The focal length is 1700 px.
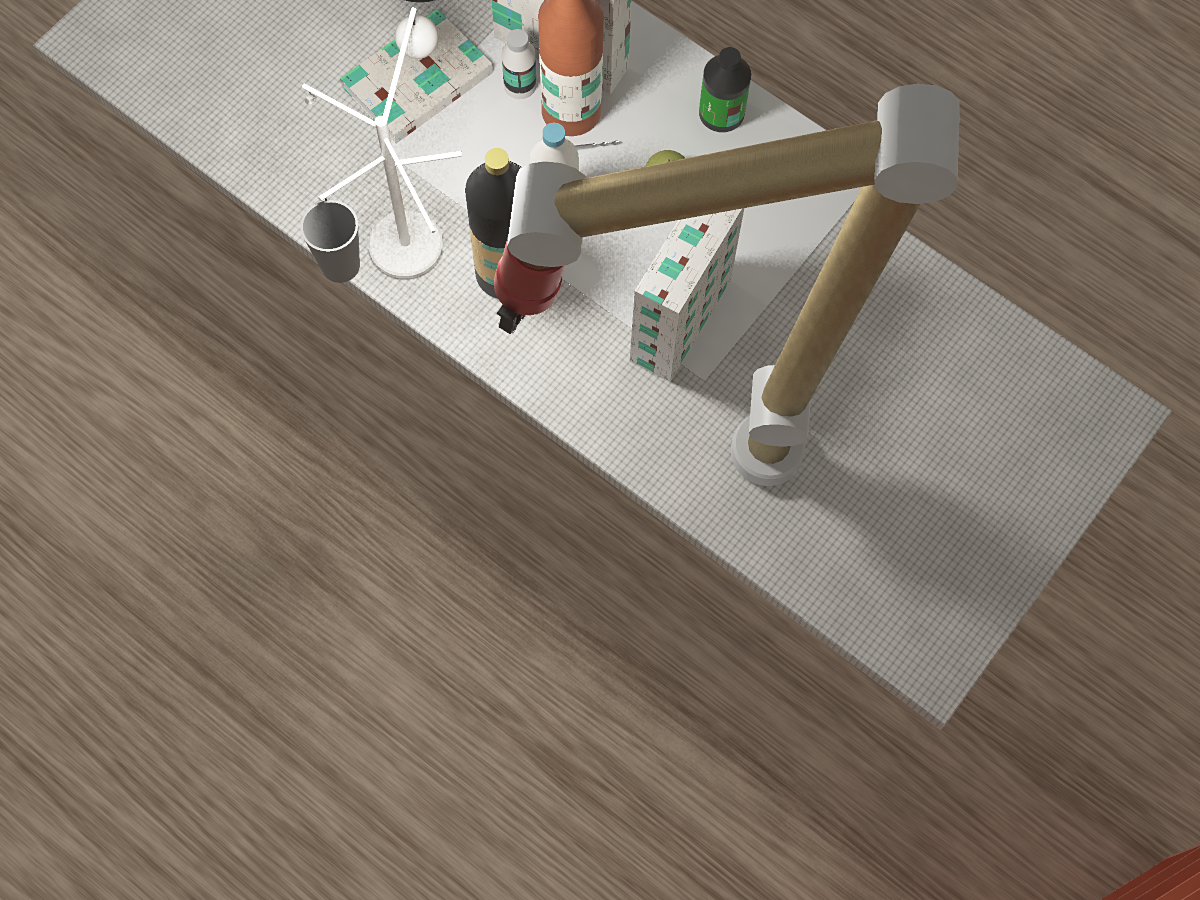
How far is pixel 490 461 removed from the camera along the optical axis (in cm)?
300.5

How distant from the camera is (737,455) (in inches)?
89.12

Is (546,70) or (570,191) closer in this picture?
(570,191)

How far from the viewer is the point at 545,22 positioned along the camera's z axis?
2.251 metres

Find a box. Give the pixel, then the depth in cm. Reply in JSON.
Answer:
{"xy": [682, 290], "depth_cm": 214.1}

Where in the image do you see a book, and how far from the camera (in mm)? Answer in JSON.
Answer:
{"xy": [418, 79], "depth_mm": 2472}

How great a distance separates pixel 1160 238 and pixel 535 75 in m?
1.357

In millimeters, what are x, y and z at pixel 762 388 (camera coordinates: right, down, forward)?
(203, -77, 2124)

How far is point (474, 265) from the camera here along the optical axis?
234.8 cm

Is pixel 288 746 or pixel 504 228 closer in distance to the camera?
pixel 504 228

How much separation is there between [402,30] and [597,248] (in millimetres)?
418

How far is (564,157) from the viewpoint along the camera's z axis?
2.262 meters

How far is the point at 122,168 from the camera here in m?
3.204

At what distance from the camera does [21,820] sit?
2.774m

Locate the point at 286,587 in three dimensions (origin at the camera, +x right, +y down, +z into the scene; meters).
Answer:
(-0.539, 0.237, 2.919)

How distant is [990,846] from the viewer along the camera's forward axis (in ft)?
9.118

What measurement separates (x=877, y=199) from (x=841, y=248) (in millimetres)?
121

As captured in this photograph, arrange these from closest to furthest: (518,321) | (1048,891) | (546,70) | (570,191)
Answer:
(570,191), (518,321), (546,70), (1048,891)

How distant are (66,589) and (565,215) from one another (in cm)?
158.0
